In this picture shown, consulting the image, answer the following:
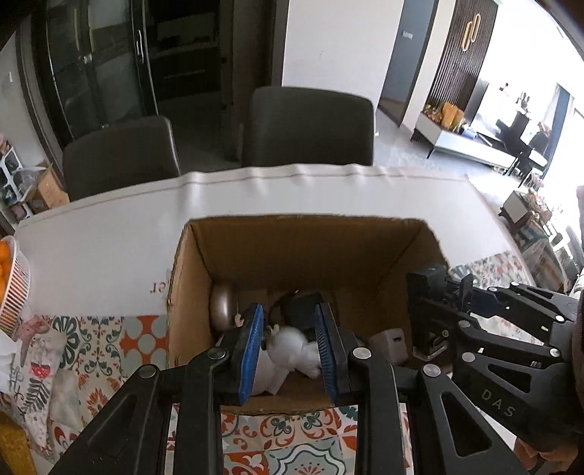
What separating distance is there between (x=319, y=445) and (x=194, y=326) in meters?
0.21

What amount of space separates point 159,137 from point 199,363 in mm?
515

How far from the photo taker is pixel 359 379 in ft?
0.21

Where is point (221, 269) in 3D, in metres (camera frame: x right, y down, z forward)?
(-0.077, 0.034, 0.248)

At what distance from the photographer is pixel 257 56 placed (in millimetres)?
1025

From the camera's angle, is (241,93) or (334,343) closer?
(334,343)

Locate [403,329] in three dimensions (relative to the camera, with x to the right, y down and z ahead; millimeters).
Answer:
(136, 110, 247)

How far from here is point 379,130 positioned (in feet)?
7.74

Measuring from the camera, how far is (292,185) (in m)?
0.45

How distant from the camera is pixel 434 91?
1.81 metres

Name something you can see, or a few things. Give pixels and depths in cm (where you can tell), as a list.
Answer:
- open cardboard box (299, 240): 22.1 cm
- white charger (390, 344): 23.7 cm
- blurred white figurine (292, 348)

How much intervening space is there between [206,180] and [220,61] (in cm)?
113.0

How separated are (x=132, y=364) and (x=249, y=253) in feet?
0.75

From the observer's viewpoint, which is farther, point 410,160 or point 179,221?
point 410,160

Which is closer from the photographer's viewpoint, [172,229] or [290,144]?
[172,229]

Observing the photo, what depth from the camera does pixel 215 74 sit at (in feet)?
7.54

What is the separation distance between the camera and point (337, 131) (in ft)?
2.00

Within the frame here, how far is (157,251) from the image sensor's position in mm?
336
